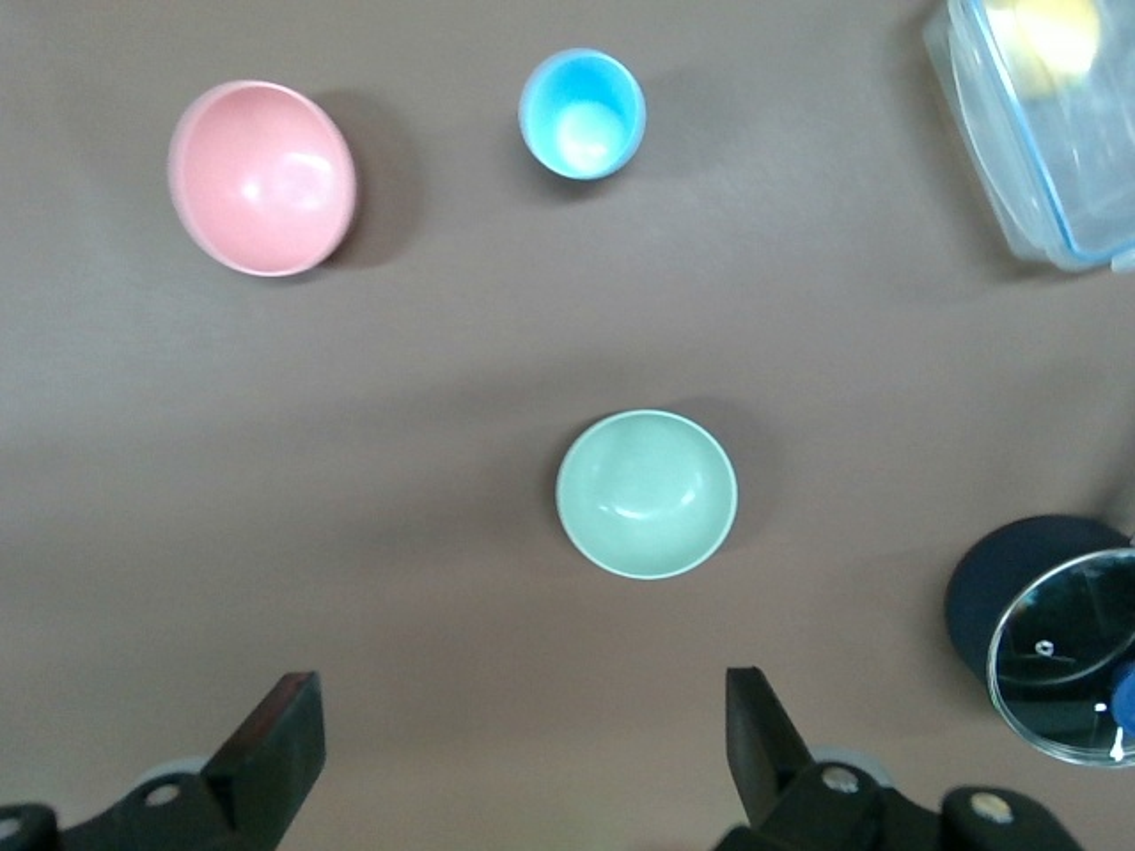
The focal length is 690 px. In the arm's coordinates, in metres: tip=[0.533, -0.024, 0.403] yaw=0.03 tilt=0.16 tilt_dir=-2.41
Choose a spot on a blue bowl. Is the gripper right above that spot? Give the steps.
Blue bowl: pixel (580, 101)
Where the gripper would land: (616, 392)
Error right in the image ≈ -0.026 m
Error up in the image ≈ 0.217 m
Image right, in the arm's axes = (cos(yaw), sin(yaw)) = (cos(0.03), sin(0.03)) = (1.000, 0.030)
Image up, in the arm's axes = (-sin(yaw), cos(yaw)) = (-0.030, 1.000)
Move = error right · image right + error up · image up = -0.026 · (1.000, 0.030) + 0.217 · (-0.030, 1.000) = (-0.033, 0.216) m
Goal = tip + move = (0.533, -0.024) + (-0.033, 0.216) = (0.500, 0.192) m
Length of the move = √((-0.033)² + 0.216²) = 0.219 m
Lined up (within 0.02 m)? 0.219 ≥ 0.02, so no
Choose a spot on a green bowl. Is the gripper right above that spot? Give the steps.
Green bowl: pixel (648, 483)
Where the gripper would land: (616, 392)
Error right in the image ≈ 0.026 m
Error up in the image ≈ -0.076 m
Image right, in the arm's axes = (cos(yaw), sin(yaw)) = (cos(0.03), sin(0.03)) = (1.000, 0.030)
Image up, in the arm's axes = (-sin(yaw), cos(yaw)) = (-0.030, 1.000)
Move = error right · image right + error up · image up = 0.026 · (1.000, 0.030) + (-0.076) · (-0.030, 1.000) = (0.028, -0.075) m
Goal = tip + move = (0.533, -0.024) + (0.028, -0.075) = (0.561, -0.099) m
Length of the move = √(0.028² + (-0.075)²) = 0.080 m
Lined up (within 0.02 m)? 0.080 ≥ 0.02, so no
